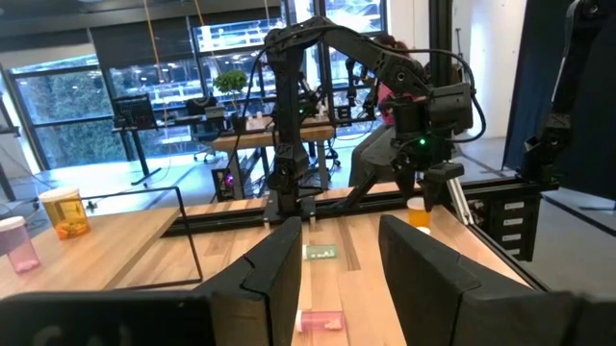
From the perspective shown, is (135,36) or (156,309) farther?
(135,36)

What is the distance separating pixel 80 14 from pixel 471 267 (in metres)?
5.181

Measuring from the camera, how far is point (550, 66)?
2.656 metres

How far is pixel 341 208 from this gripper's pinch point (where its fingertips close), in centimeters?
63.5

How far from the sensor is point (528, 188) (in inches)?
28.73

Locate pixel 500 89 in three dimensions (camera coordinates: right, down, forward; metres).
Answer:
(2.188, -0.995, 3.564)

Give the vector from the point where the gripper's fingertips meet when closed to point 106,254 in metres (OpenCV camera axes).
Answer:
(-0.261, 0.077, 0.269)

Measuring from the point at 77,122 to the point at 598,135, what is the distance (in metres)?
5.678

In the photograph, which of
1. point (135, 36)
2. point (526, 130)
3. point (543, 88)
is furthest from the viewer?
point (135, 36)

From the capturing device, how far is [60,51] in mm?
3945

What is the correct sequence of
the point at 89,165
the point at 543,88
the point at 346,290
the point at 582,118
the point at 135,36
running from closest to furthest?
the point at 346,290 → the point at 582,118 → the point at 543,88 → the point at 135,36 → the point at 89,165

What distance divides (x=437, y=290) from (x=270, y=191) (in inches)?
31.95

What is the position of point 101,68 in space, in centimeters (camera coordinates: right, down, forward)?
(-273.9, -140.4, 403.1)

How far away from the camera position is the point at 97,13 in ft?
12.633

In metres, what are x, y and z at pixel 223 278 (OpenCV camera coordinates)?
(-0.018, 0.021, 0.064)

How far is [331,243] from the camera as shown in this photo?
24.65 inches

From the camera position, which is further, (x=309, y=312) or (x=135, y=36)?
(x=135, y=36)

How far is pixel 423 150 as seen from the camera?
0.546m

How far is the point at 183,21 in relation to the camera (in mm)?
3970

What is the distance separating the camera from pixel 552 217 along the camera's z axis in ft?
7.564

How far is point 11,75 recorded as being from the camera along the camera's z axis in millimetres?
3947

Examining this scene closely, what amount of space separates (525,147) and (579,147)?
2.456 m

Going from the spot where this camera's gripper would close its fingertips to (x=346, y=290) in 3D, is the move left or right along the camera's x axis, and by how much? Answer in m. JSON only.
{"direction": "right", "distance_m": 0.044}

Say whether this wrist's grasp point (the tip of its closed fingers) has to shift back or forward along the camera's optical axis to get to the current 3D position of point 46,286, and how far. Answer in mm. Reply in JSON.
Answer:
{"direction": "forward", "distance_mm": 213}

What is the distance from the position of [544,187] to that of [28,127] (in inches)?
217.38

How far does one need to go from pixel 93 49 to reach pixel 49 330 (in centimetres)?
507.7

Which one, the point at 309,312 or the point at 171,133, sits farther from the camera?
the point at 171,133
